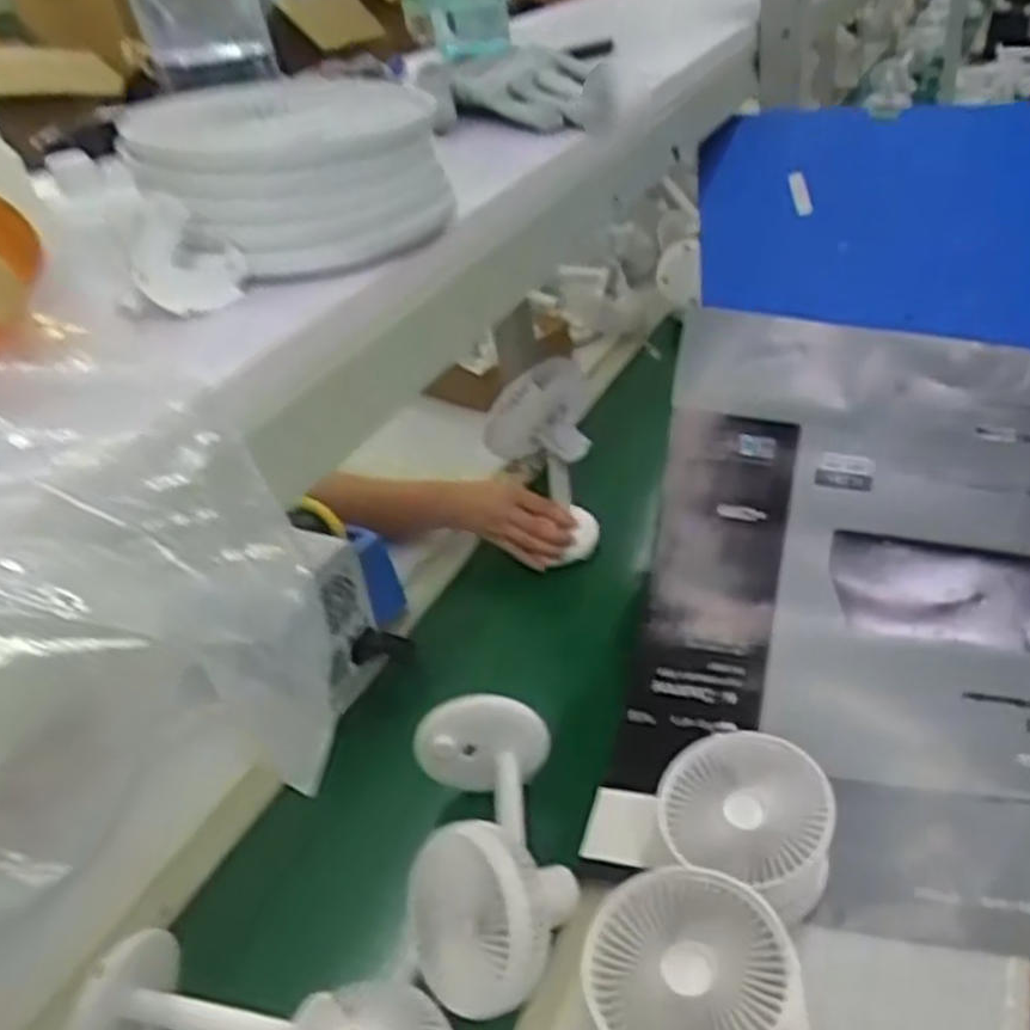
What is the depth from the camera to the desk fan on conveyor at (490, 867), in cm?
72.3
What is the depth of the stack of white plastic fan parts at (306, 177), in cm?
42.5
